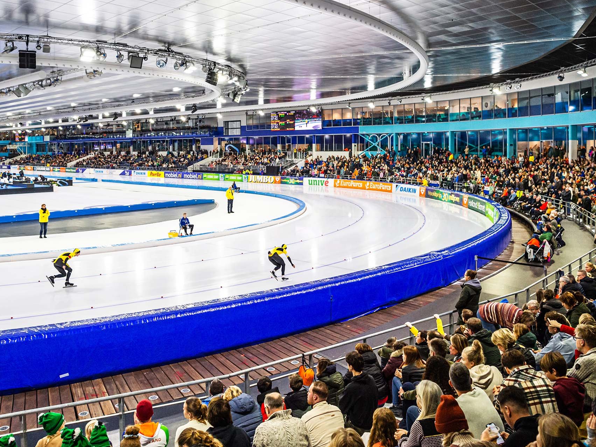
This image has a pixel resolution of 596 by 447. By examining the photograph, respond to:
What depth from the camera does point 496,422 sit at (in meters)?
3.48

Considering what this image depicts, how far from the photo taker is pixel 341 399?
13.9 ft

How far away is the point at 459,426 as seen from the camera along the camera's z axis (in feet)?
10.5

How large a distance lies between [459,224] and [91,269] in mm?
14328

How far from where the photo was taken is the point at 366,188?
126 ft

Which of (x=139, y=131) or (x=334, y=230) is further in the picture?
(x=139, y=131)

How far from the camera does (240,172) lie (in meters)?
49.3

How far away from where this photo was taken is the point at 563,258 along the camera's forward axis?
497 inches

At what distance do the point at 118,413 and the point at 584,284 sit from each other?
6.36 metres

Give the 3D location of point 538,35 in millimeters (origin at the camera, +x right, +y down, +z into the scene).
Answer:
(8308, -6496, 18152)

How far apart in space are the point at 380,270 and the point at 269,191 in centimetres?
2929

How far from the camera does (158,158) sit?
6302 cm

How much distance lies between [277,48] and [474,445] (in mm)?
18758

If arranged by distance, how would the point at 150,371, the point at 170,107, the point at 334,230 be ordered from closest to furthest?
the point at 150,371
the point at 334,230
the point at 170,107

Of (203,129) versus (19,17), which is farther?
(203,129)

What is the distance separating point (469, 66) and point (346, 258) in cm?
1534

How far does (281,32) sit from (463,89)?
2388 cm

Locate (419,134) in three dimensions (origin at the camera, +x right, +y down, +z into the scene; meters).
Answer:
(10.44, -7.66, 44.58)

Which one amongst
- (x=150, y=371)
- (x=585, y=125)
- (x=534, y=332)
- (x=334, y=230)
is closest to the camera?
(x=534, y=332)

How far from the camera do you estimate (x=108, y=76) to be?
24.9m

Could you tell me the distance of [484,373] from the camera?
13.6 ft

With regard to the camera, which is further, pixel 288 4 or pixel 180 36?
pixel 180 36

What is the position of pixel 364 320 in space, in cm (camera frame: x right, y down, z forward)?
(124, 180, 959)
